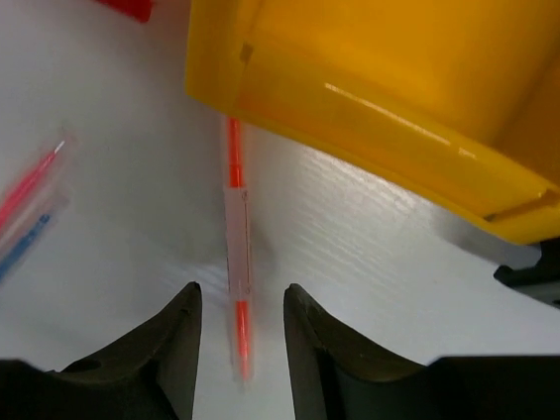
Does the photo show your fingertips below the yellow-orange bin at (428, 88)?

Yes.

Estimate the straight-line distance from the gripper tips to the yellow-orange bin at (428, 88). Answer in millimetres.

99 mm.

